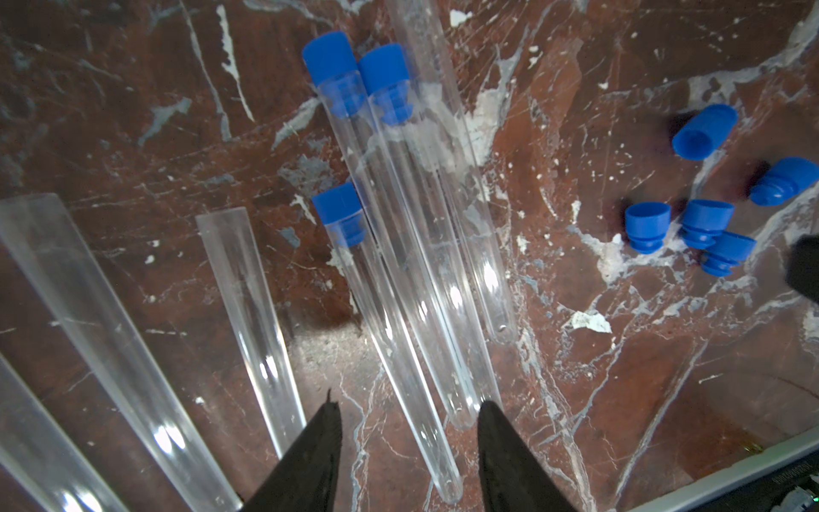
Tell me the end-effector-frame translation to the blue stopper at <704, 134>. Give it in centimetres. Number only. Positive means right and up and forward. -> 12.6, 7.6, 6.8
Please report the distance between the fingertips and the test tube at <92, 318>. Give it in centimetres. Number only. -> 11.9
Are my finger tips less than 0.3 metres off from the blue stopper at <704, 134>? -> yes
